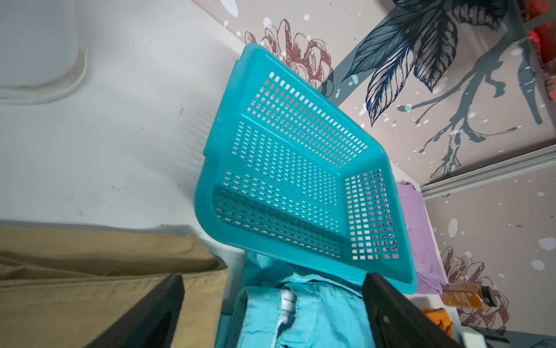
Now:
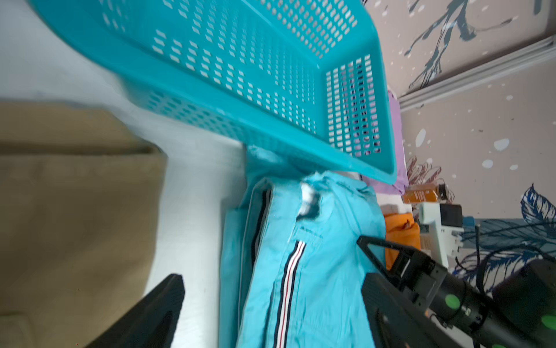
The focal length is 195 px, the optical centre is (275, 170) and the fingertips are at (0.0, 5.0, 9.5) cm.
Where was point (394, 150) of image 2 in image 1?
[412, 258]
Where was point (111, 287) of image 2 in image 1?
out of view
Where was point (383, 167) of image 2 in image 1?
[402, 276]
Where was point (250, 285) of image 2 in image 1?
out of view
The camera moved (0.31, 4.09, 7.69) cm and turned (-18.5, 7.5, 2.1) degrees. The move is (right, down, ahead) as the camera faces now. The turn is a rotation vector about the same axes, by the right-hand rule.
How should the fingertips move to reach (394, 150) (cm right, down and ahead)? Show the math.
Match in image 1: (412, 258)
Lens distortion: small, but non-square pixels can throw off triangulation
Depth by eye ~ 26.8 cm
Right of the camera ~ 16.4 cm
Down from the camera ~ -2.5 cm
Offset = (right, down, depth) - fingertips = (16.4, -2.5, 26.8) - (0.0, 5.0, 9.5) = (16.4, -7.5, 17.3) cm
Between the fingers? no
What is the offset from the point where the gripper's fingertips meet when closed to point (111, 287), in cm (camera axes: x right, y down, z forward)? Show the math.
Match in image 1: out of view, so can't triangulate
Depth by eye ~ 11.9 cm
Right of the camera ~ -10.1 cm
Down from the camera ~ 6.7 cm
Offset = (right, down, depth) - fingertips = (-10.1, 6.7, 11.9) - (0.0, 5.0, 9.5) = (-10.1, 1.7, 2.4) cm
Between the fingers? no
